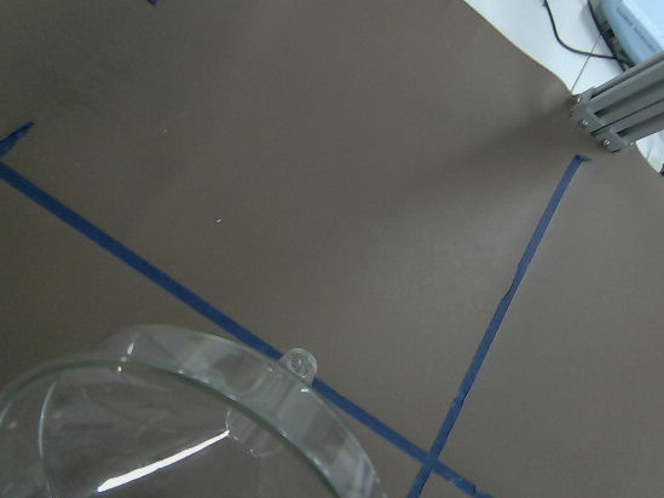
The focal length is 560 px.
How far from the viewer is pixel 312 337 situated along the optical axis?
17.48 inches

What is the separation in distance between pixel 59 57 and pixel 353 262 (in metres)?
0.273

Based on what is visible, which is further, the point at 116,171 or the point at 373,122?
the point at 373,122

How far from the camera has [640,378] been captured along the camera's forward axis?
1.790 feet

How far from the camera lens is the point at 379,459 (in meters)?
0.445

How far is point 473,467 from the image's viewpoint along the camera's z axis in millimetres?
471

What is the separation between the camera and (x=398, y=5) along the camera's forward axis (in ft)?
1.727

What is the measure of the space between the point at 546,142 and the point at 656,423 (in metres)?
0.294

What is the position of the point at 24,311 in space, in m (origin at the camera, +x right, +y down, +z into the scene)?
(-0.206, 0.042, 0.380)

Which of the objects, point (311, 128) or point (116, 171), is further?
point (311, 128)

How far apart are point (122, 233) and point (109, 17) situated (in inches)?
6.74

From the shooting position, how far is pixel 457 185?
0.515m

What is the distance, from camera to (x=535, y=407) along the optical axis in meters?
0.501

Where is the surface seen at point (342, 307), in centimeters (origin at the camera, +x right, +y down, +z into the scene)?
(0.9, 4.8, 45.7)

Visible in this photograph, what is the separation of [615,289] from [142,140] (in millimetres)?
459

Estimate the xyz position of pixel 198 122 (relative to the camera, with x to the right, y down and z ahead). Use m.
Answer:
(-0.105, -0.100, 0.443)

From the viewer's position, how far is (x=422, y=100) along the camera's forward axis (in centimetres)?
51.8

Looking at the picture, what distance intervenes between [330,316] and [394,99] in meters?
0.206

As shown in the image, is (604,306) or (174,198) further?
(604,306)

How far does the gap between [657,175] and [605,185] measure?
7.7cm

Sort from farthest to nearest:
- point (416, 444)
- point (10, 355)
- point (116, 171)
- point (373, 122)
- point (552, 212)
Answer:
point (552, 212) > point (373, 122) > point (416, 444) > point (116, 171) > point (10, 355)

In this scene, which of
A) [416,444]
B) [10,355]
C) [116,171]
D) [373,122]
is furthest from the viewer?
[373,122]

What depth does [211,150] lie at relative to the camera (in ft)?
1.452
